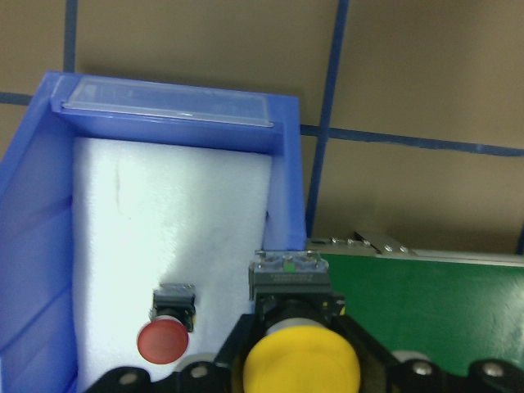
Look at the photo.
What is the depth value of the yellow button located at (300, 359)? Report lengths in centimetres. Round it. The yellow button located at (300, 359) sits about 12 centimetres away.
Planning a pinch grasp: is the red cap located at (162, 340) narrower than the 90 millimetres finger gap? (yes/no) yes
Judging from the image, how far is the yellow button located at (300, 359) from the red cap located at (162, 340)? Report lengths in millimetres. I'd say 193 millimetres.
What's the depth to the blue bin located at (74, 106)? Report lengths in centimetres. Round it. Its depth is about 29 centimetres.
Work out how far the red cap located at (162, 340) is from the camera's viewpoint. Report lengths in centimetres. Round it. It's roughly 28 centimetres from the lens.
